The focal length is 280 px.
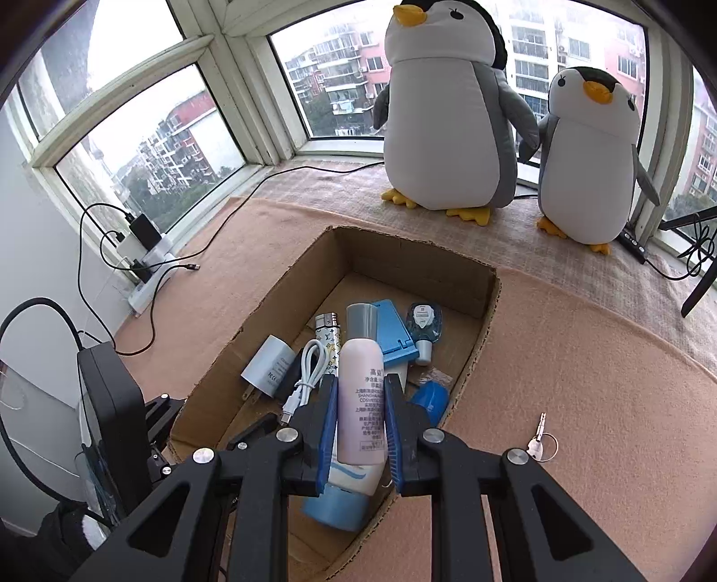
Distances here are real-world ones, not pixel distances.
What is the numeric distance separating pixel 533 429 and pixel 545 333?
3.51 inches

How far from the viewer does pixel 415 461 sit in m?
0.072

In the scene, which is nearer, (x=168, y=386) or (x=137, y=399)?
(x=137, y=399)

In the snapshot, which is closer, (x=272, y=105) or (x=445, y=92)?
(x=445, y=92)

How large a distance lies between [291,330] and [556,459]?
0.870 ft

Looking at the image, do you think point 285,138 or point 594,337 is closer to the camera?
point 594,337

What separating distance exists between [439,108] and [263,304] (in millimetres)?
266

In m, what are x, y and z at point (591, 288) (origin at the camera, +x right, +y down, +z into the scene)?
(0.250, -0.024, 0.221)

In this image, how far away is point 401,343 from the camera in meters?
0.215

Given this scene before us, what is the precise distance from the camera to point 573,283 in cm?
23.1

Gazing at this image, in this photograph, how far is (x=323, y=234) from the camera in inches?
10.03

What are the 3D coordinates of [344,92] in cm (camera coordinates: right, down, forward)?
(-3.0, -41.7, 40.9)

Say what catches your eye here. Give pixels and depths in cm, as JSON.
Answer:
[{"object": "open brown cardboard box", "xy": [487, 286], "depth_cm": 20.1}, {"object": "pale pink plastic bottle", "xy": [362, 398], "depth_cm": 10.8}]

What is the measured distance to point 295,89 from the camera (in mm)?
444

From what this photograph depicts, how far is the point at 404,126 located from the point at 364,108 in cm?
23.3

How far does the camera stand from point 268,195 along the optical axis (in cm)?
48.1

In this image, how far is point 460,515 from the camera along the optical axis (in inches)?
1.85

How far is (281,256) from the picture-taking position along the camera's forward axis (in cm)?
35.5
